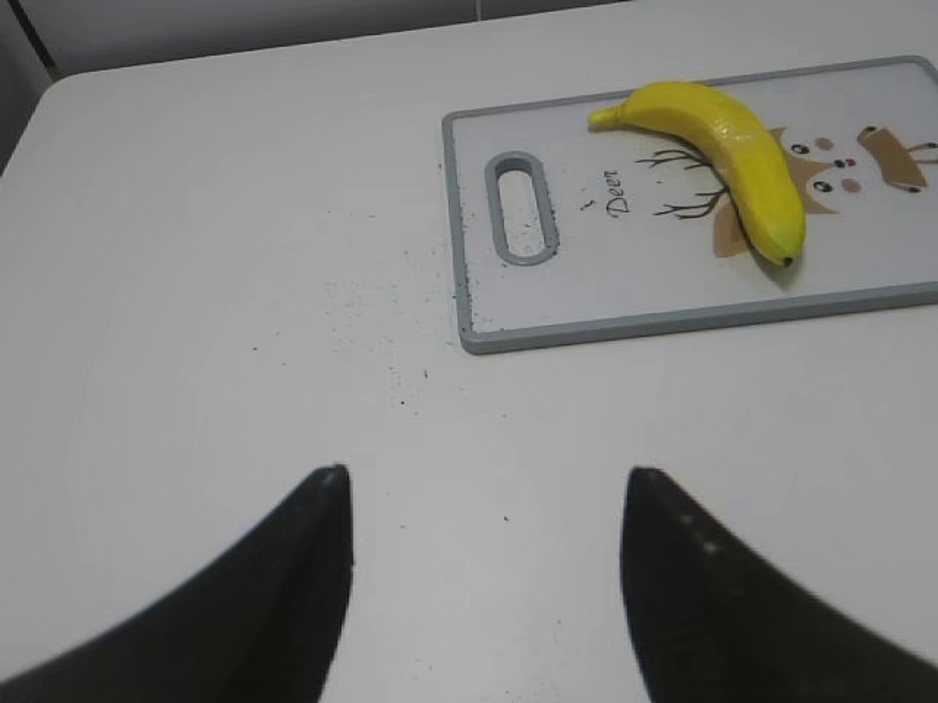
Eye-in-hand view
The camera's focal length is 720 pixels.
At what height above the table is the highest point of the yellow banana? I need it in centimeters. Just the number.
3.4
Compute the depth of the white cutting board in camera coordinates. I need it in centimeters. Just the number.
45.0
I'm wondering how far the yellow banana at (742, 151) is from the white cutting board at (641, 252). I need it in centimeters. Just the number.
8.9
